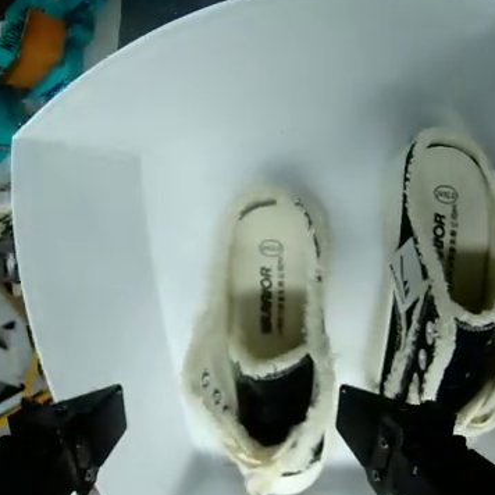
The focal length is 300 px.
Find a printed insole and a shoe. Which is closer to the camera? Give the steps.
Printed insole: at (448, 187), depth ≈ 14.3 cm
Shoe: at (259, 378), depth ≈ 17.2 cm
Comparison: 14.3 < 17.2
Closer to the camera: printed insole
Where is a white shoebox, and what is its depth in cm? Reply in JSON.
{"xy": [302, 85], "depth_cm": 15.1}
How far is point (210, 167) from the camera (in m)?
0.234
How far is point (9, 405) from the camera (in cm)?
134.9
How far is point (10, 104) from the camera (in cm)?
93.0
